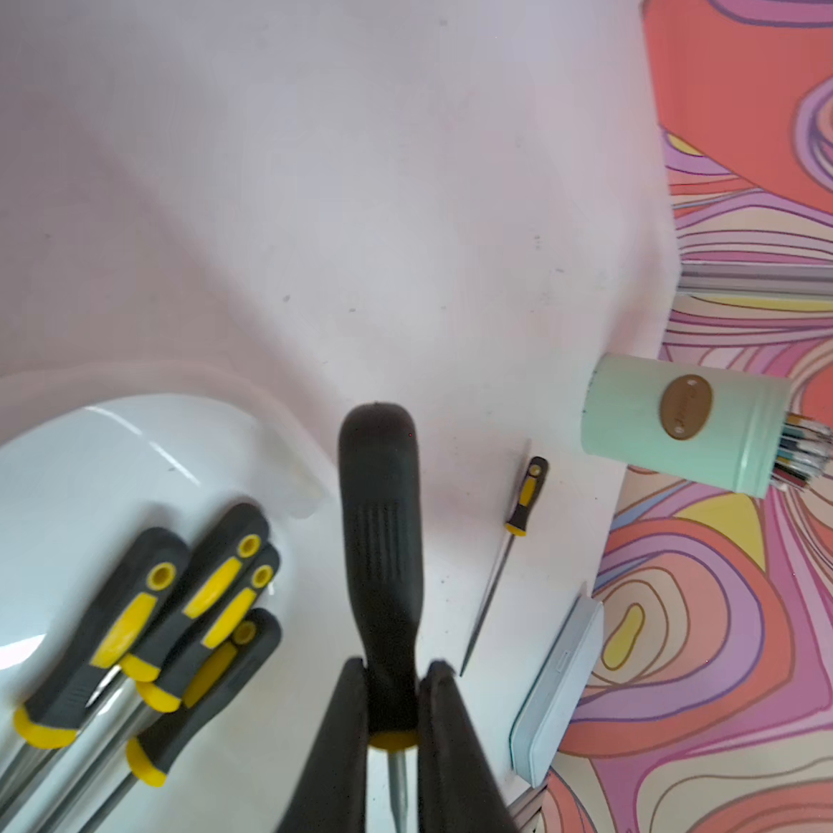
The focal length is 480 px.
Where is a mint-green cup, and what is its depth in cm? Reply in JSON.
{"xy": [725, 457], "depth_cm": 41.5}
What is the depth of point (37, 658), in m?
0.140
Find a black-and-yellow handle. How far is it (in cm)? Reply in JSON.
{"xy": [152, 568], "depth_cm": 14.6}
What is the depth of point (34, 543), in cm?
13.4
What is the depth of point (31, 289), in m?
0.123
